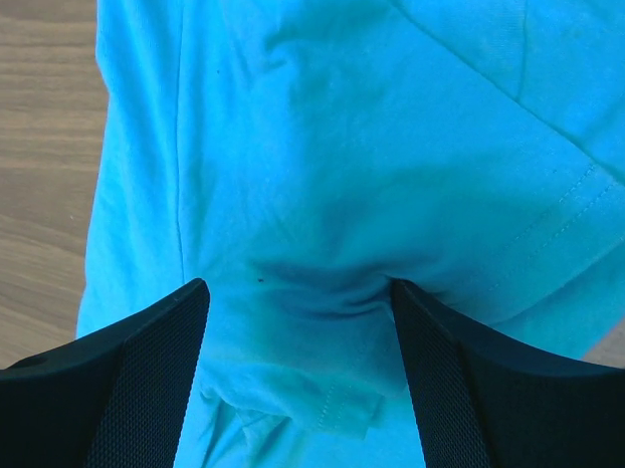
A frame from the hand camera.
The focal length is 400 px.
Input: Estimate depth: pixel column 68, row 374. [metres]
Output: Around 0.066 metres
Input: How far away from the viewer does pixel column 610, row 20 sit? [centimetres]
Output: Around 10.9 centimetres
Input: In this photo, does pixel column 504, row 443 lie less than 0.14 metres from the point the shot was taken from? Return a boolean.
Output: True
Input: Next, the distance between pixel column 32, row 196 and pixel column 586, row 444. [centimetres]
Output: Around 26.6 centimetres
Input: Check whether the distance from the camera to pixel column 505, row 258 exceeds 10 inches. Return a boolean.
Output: False
